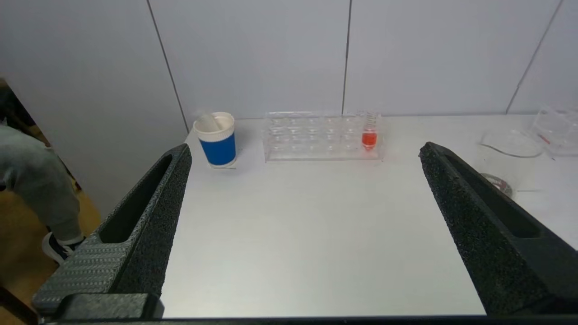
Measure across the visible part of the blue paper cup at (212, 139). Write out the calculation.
Real size ≈ 6.6 cm
Opposite edges: (200, 140), (234, 139)
Size in pixels = √((234 - 200)² + (140 - 139)²) = 34 px
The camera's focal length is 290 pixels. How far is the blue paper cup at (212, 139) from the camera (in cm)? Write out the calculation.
Depth = focal length · real size / size in pixels = 290 · 6.6 / 34 = 56.3 cm
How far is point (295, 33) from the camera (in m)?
0.607
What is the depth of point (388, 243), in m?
0.446
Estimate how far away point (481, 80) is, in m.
0.647
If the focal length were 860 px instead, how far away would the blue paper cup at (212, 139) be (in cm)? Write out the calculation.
Depth = focal length · real size / size in pixels = 860 · 6.6 / 34 = 166.9 cm
